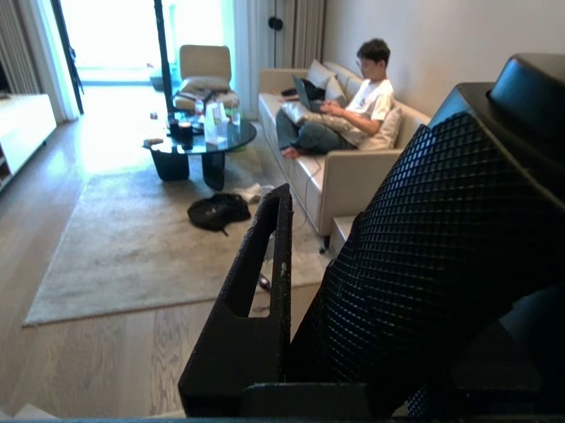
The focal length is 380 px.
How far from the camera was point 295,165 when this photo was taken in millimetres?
2521

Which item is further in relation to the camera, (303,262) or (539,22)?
(303,262)

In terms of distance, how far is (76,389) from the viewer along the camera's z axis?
5.040 feet

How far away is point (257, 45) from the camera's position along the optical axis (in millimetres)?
3782

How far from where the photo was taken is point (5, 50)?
3212 millimetres

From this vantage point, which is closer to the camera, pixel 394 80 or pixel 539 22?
pixel 539 22

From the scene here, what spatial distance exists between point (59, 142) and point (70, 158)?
0.384 m

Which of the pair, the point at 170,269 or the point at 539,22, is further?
the point at 170,269

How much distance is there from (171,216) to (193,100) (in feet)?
3.774

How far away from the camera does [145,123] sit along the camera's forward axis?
9.122ft

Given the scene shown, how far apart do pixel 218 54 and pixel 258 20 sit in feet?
1.699

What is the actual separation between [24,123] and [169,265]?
1.712m

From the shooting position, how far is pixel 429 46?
2278mm

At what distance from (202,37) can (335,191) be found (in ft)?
8.639

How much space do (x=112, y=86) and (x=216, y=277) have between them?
10.278 ft

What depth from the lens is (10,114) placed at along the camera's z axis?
2.813 metres

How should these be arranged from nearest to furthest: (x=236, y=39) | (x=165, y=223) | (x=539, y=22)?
(x=539, y=22), (x=165, y=223), (x=236, y=39)

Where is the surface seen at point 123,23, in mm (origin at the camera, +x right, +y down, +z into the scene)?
(-1608, -1905, 3953)

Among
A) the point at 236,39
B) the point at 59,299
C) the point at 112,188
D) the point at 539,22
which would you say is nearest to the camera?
the point at 539,22

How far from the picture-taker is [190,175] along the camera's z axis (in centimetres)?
302.8

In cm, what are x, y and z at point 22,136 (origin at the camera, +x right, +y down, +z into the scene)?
(-185.2, -53.5, 280.9)

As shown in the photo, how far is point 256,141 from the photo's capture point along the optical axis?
3599 mm

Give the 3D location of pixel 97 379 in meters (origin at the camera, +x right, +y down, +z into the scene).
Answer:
(-0.749, 0.684, 1.571)
